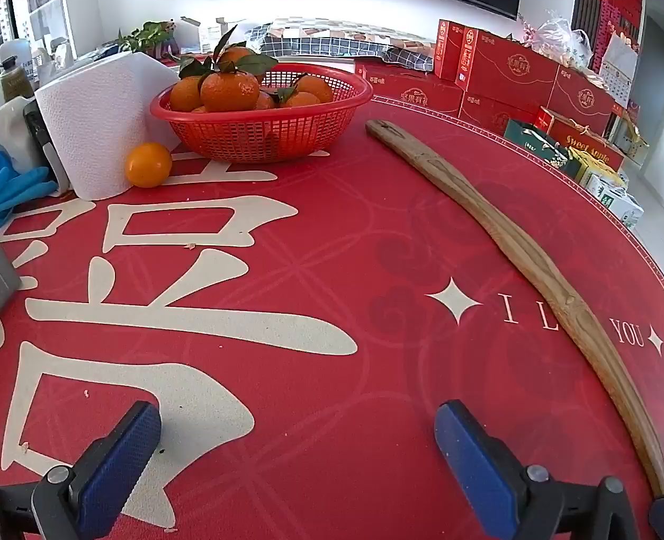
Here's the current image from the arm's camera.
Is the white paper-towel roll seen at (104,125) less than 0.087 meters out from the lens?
no
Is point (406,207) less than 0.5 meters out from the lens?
yes
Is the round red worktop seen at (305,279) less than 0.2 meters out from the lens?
yes
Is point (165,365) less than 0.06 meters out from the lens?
no
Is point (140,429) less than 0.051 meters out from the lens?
no
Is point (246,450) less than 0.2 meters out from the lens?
yes
